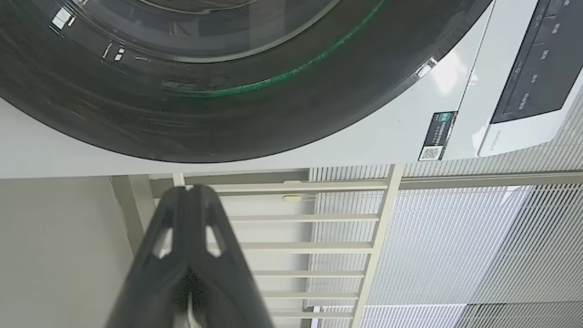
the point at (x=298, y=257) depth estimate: 1.87 metres
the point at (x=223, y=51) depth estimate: 0.41 metres
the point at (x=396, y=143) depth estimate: 0.44 metres
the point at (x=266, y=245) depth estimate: 1.82 metres
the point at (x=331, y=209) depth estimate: 1.74 metres
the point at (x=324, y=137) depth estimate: 0.42 metres
